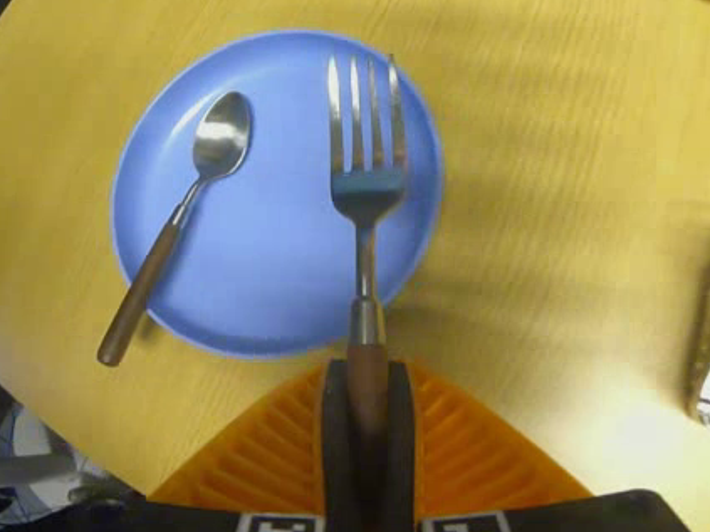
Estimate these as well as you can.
Q: Tell me if the blue plate near column 277, row 269 is nearer to the camera than 60 cm.
A: Yes
Q: Tell me if the spot at pixel column 74, row 430 is nearer to the camera than 10 cm.
A: No
Q: Tell me if the spoon near column 180, row 219 is nearer to the camera than 75 cm.
A: Yes
Q: Tell me if the spot at pixel column 242, row 254 is nearer to the camera than 80 cm.
A: Yes
Q: Tell me if the spot at pixel column 279, row 67 is nearer to the camera than 80 cm.
A: Yes
Q: Tell me if the spot at pixel column 349, row 27 is nearer to the camera than 19 cm.
A: No
Q: Depth to the spot at pixel column 81, row 368, please. Round it.
A: Approx. 35 cm
